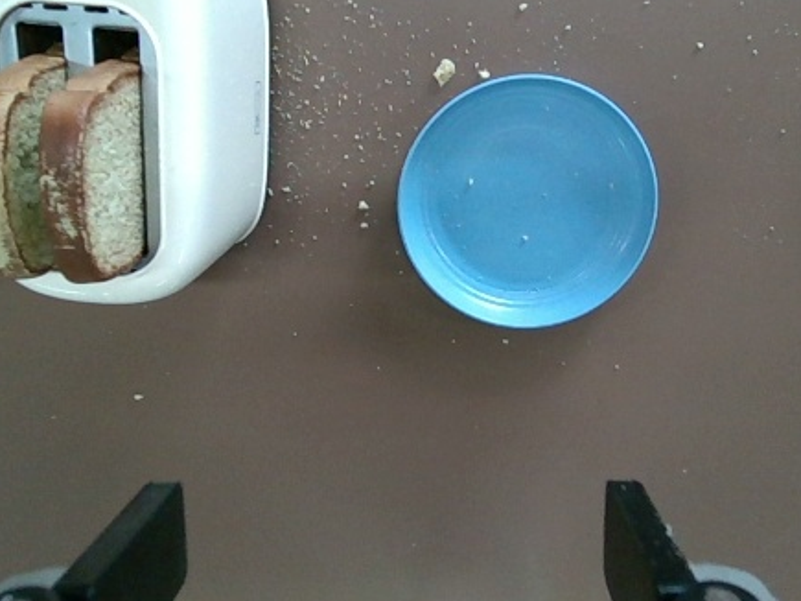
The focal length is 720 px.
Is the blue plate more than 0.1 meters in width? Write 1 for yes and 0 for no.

1

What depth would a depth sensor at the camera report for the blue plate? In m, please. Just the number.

0.558

